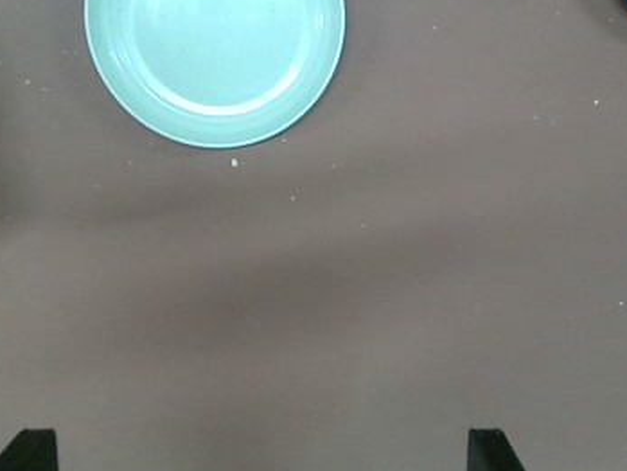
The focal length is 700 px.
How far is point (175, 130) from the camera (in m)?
0.56
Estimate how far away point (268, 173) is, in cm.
59.1
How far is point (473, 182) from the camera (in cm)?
60.7
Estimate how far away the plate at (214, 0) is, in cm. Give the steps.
Actual size: about 19.8 cm
Edges: (85, 15), (344, 15)
Size in pixels = 344 - 85 = 259 px
Depth = focal length * actual size / size in pixels = 700 * 19.8 / 259 = 53.5 cm
